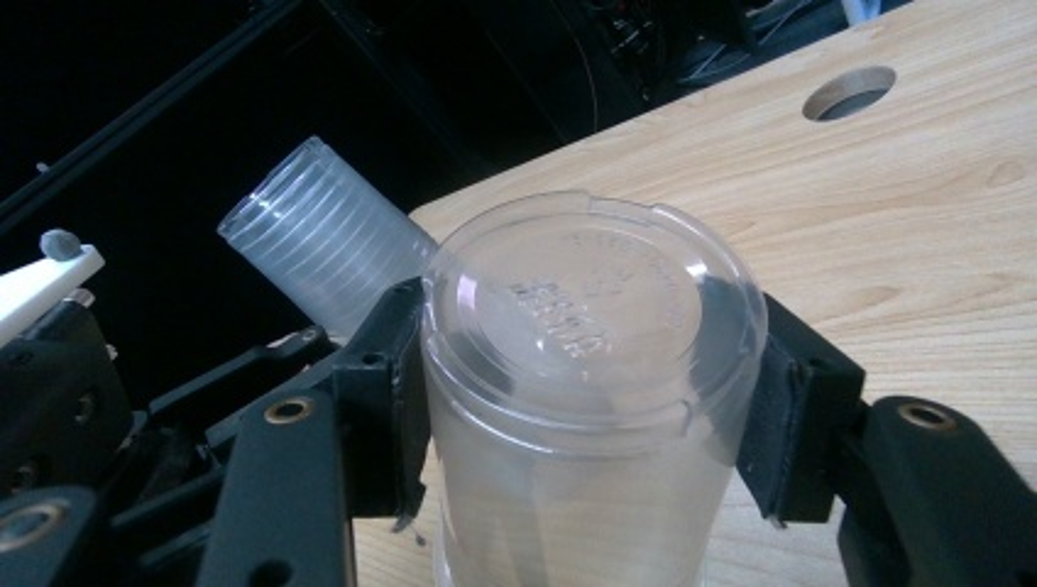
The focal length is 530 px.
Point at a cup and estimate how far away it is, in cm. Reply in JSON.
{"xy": [595, 321], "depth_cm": 8.3}
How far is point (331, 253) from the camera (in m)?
0.188
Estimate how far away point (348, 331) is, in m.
0.202
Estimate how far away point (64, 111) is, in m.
1.042
